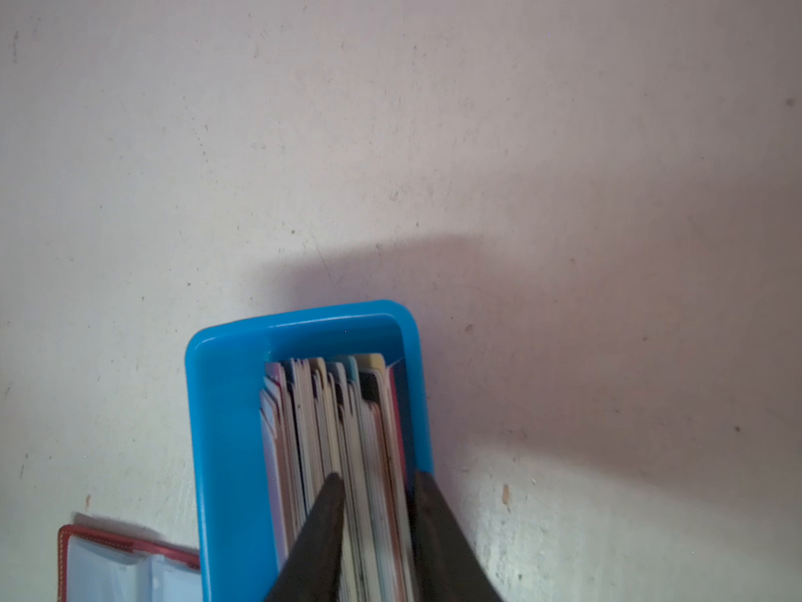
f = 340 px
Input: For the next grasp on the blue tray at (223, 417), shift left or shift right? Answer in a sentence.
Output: The side of the gripper that the blue tray at (223, 417) is on is the left.
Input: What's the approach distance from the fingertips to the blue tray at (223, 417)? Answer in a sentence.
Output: The forward distance from the fingertips along the gripper's pointing direction to the blue tray at (223, 417) is 4.0 cm.
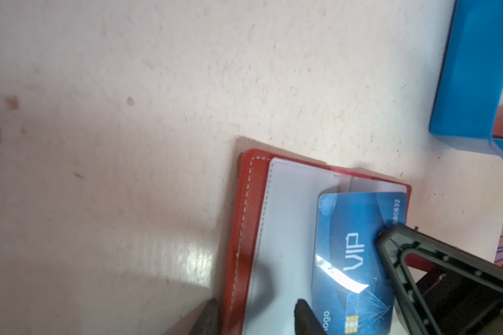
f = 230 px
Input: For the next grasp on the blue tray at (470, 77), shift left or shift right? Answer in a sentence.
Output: The side of the gripper that the blue tray at (470, 77) is on is the right.
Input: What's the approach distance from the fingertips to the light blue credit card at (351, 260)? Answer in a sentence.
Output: The forward distance from the fingertips along the gripper's pointing direction to the light blue credit card at (351, 260) is 3.2 cm.
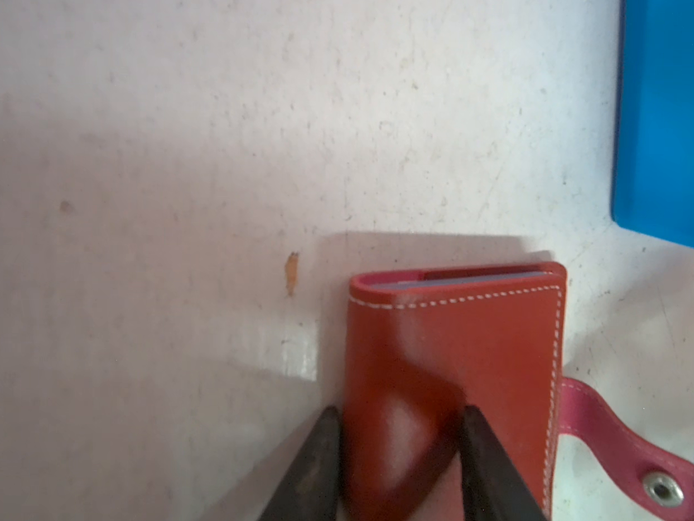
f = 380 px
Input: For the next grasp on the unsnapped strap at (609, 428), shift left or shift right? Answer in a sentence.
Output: The side of the gripper that the unsnapped strap is on is the right.
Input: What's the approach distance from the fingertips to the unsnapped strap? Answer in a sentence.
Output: The forward distance from the fingertips along the gripper's pointing direction to the unsnapped strap is 2.0 cm.
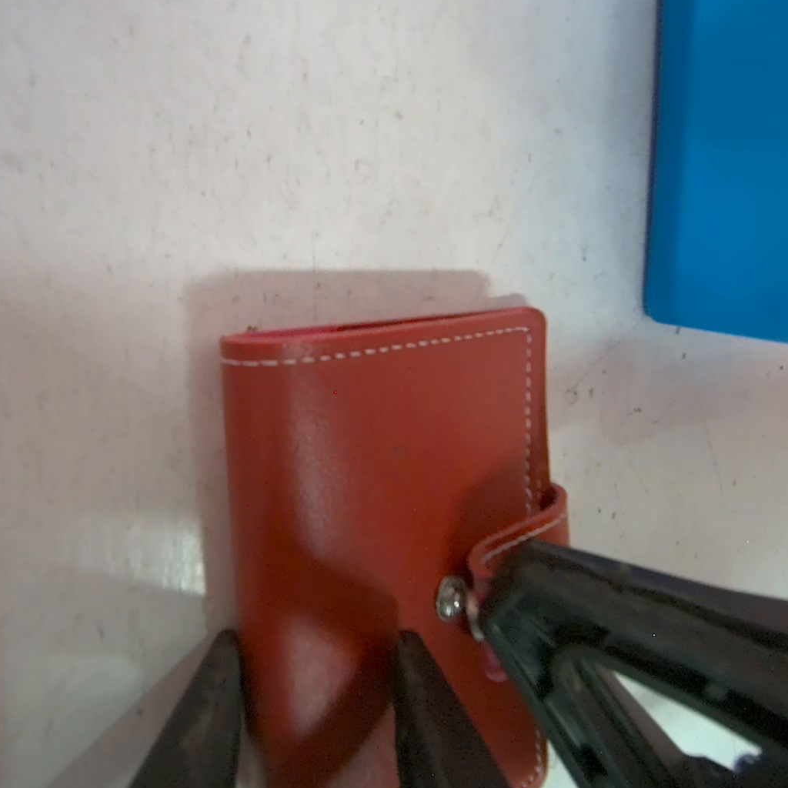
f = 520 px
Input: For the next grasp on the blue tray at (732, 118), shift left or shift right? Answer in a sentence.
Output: The side of the gripper that the blue tray at (732, 118) is on is the right.
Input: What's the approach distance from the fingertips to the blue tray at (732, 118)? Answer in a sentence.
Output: The forward distance from the fingertips along the gripper's pointing direction to the blue tray at (732, 118) is 7.7 cm.
